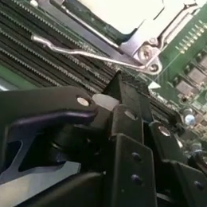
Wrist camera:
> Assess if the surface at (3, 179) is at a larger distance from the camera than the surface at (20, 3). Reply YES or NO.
NO.
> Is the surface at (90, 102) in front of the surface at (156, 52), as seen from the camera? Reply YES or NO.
YES.
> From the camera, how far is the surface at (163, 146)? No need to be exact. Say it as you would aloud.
Twelve centimetres.
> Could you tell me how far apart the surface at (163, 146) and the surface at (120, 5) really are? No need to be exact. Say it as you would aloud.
Nine centimetres.
